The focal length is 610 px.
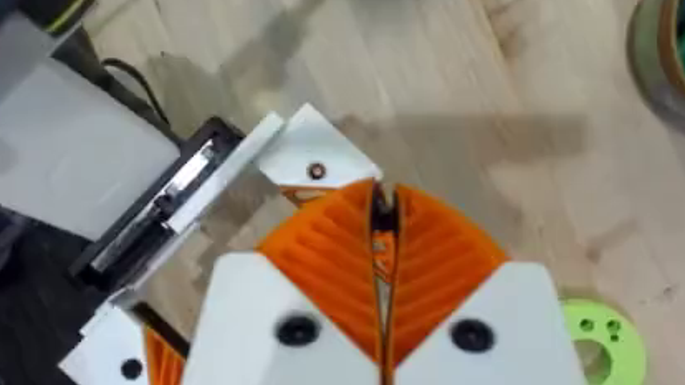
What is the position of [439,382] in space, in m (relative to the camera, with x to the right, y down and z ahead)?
(0.018, 0.035, 0.113)

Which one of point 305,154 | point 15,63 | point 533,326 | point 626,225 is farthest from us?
point 626,225

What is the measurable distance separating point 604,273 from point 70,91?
1.315ft

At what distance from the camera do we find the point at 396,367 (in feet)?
0.394

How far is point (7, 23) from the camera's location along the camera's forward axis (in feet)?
0.587

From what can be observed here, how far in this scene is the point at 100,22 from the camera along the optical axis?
1.563 ft

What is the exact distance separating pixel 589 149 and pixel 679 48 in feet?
0.332

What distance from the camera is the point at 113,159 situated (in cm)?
25.4

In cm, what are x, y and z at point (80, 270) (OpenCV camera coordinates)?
(-11.8, 3.5, 28.1)

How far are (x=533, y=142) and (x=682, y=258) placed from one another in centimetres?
14.5

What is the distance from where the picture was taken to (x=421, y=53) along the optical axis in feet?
1.484

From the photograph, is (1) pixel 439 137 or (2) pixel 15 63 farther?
(1) pixel 439 137

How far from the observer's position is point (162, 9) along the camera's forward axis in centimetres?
46.9

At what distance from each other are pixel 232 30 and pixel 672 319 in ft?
1.340

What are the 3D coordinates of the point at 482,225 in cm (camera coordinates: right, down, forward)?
(10.9, 2.6, 46.9)

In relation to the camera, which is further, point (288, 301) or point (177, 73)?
point (177, 73)

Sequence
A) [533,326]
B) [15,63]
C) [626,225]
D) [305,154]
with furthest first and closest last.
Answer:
[626,225]
[305,154]
[15,63]
[533,326]

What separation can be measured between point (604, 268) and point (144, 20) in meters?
0.406

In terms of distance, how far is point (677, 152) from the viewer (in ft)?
1.459

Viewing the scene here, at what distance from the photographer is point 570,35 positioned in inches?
17.29

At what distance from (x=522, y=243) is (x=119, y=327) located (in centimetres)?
29.9

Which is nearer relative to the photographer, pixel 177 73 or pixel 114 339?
pixel 114 339

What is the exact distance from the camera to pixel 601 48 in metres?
0.438
